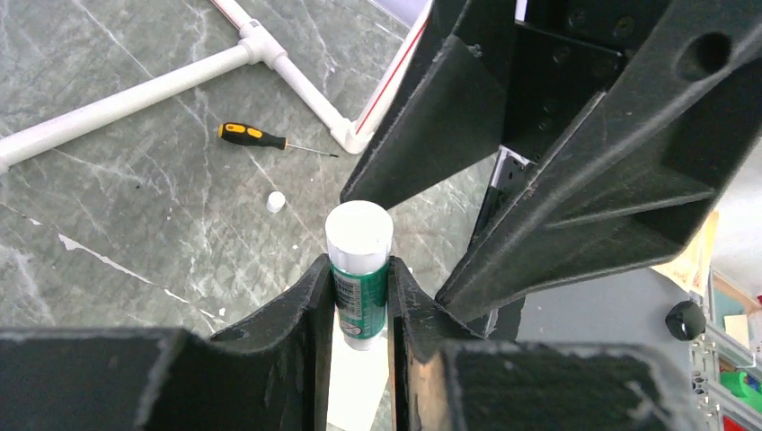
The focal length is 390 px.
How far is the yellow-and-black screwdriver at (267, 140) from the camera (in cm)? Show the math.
Real size ≈ 15.2 cm
Opposite edges: (218, 128), (332, 157)
Size in pixels = √((332 - 218)² + (157 - 128)²) = 118 px
Distance from the camera = focal length × real size / size in pixels = 390 × 15.2 / 118 = 50.2 cm
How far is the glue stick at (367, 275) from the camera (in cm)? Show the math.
Real size ≈ 1.7 cm
Opposite edges: (333, 275), (387, 275)
Size in pixels = 387 - 333 = 54 px
Distance from the camera = focal length × real size / size in pixels = 390 × 1.7 / 54 = 12.3 cm
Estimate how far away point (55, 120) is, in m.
0.407
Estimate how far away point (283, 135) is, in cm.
53.3
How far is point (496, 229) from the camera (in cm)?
9.4
